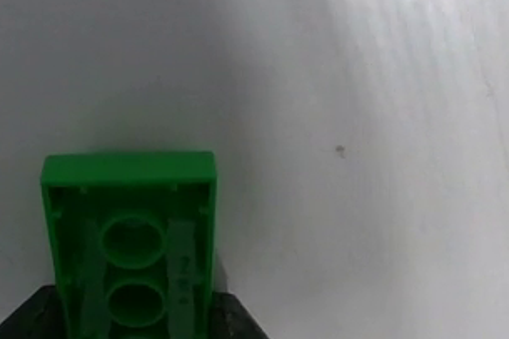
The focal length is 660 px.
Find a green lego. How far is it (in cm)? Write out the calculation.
Location: (129, 216)
Edges: (57, 280), (211, 280)
Apparent size = 211 - 57 = 154 px
True size ≈ 3.1 cm
Distance = focal length · true size / apparent size = 660 · 3.1 / 154 = 13.3 cm
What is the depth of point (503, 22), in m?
0.115
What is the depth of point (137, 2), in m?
0.113
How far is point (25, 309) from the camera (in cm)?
12.8
